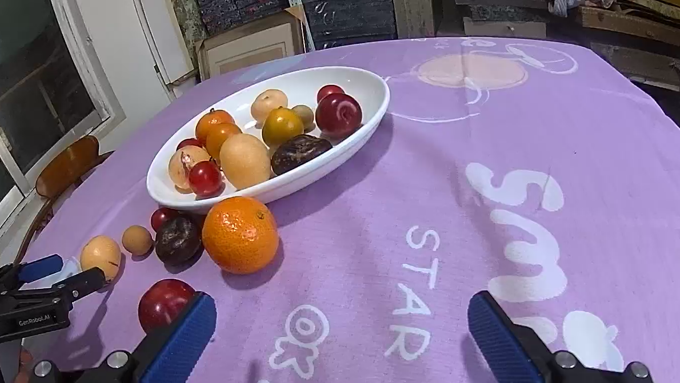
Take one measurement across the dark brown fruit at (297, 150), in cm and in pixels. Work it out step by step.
Real span ≈ 4.3 cm
Edges: (271, 165), (320, 138)
Span in the image = √((320 - 271)² + (165 - 138)²) = 56 px
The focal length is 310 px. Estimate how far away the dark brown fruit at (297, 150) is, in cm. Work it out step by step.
Distance = focal length · real span / span in the image = 310 · 4.3 / 56 = 23.8 cm
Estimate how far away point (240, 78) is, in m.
0.614
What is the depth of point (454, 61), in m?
0.405
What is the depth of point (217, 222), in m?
0.169
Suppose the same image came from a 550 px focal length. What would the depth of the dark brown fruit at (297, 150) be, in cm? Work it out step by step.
Distance = focal length · real span / span in the image = 550 · 4.3 / 56 = 42.2 cm
